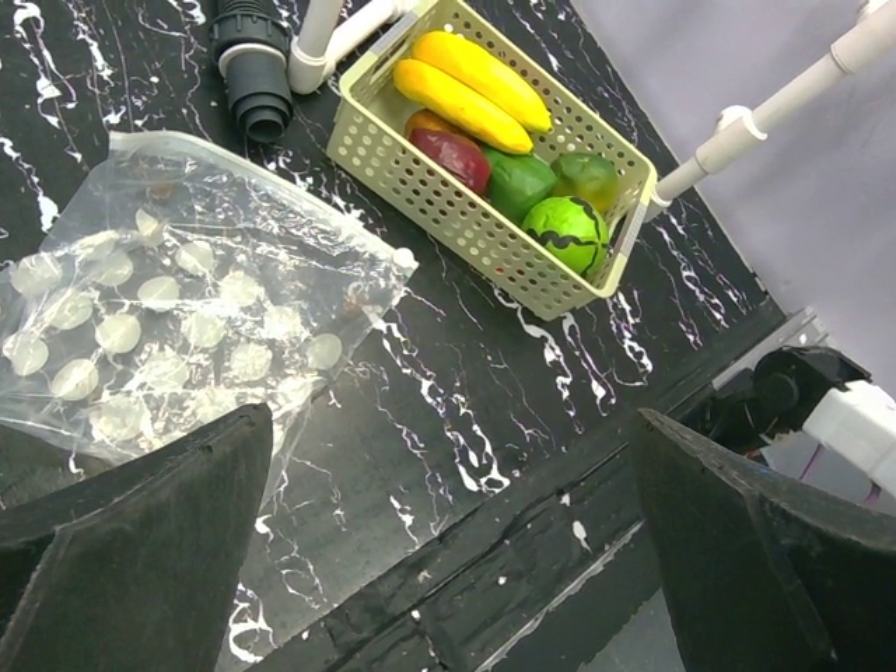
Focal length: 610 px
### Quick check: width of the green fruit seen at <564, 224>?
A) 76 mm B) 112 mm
A) 76 mm

